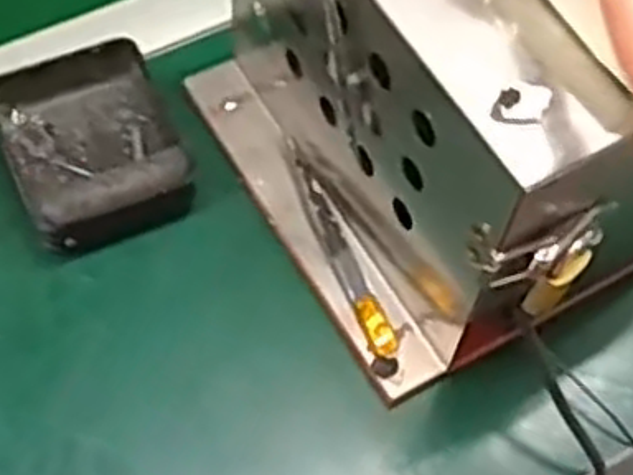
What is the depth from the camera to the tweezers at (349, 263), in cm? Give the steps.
Opposite edges: (293, 144), (391, 379)
Physical span across the line of sight ≈ 11.9 cm
Apparent span = √((391 - 293)² + (379 - 144)²) = 255 px
Focal length ≈ 1040 px
Distance = focal length × physical span / apparent span = 1040 × 11.9 / 255 = 48.5 cm
